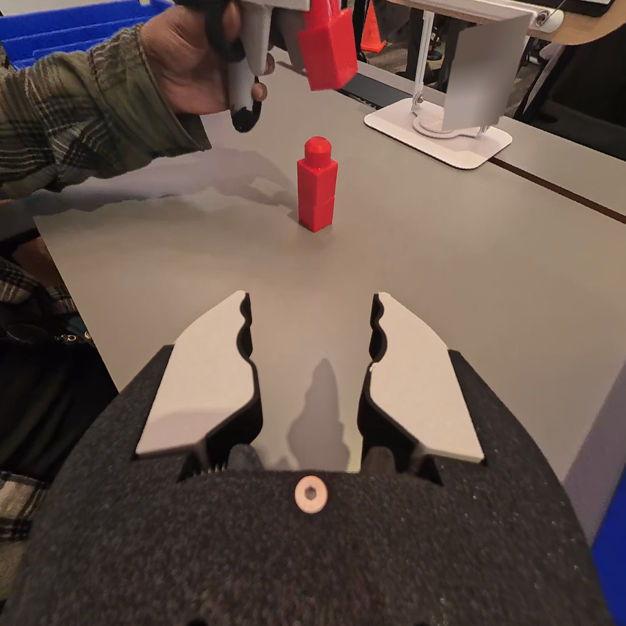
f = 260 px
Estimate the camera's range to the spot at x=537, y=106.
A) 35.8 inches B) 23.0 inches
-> A
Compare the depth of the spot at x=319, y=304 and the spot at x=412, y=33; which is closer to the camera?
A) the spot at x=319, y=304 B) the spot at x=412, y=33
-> A
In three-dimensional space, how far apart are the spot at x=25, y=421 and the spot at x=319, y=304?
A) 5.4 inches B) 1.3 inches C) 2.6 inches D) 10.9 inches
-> D
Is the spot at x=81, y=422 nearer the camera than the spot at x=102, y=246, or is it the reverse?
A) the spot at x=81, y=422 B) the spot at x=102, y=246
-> A
